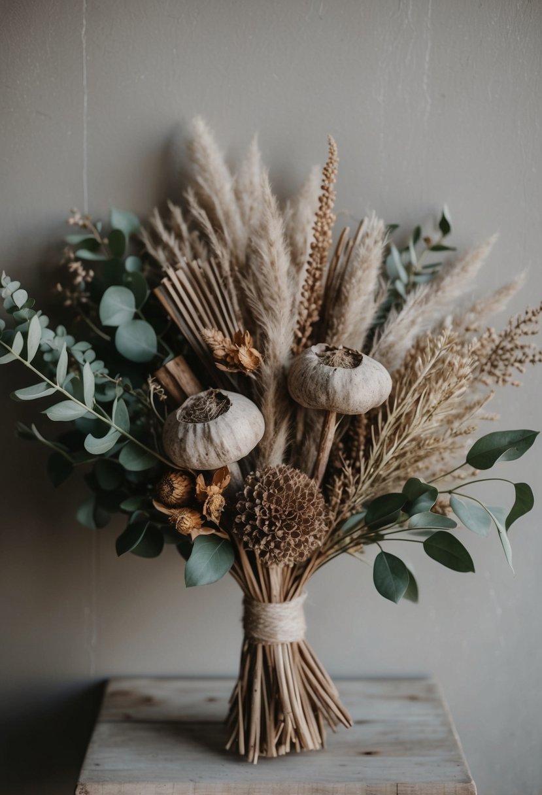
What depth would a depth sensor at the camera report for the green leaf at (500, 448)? 0.716 m
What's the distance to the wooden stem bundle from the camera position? 0.750 m
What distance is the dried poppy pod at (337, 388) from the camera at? 0.690 m
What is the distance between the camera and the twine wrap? 0.758 m
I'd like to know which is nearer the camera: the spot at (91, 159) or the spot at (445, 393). the spot at (445, 393)
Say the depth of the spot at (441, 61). 0.837 m
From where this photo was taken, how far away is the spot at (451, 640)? 0.879 m
